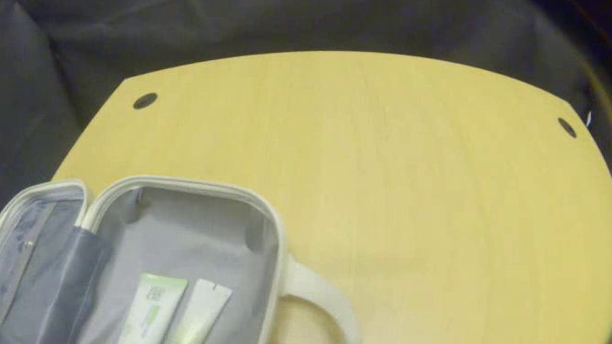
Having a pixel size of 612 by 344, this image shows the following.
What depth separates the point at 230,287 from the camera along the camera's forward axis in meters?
0.226

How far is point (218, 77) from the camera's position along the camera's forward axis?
53.1cm

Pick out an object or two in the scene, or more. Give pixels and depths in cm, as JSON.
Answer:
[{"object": "small grey-lined suitcase", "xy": [198, 244], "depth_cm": 25.6}, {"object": "wooden table", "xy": [417, 190], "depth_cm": 30.9}]

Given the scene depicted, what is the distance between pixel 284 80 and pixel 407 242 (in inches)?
13.61

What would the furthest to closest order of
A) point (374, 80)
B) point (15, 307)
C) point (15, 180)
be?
point (15, 180) > point (374, 80) > point (15, 307)

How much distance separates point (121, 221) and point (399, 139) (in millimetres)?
337

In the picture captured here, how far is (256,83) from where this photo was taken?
492mm

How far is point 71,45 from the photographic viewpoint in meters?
0.644

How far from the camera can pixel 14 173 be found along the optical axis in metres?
0.551

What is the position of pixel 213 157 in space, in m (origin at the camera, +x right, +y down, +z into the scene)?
(-0.114, -0.022, 0.369)

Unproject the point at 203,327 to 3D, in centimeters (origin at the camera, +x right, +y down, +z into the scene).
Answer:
(-7.6, 13.8, 19.7)

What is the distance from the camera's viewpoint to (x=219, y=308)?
210 mm

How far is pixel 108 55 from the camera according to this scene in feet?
2.275

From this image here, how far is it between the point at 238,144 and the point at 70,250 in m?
0.248

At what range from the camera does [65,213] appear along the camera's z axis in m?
0.255

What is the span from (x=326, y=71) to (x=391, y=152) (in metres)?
0.228

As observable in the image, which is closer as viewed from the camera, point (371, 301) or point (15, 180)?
point (371, 301)

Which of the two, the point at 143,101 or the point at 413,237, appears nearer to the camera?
the point at 413,237
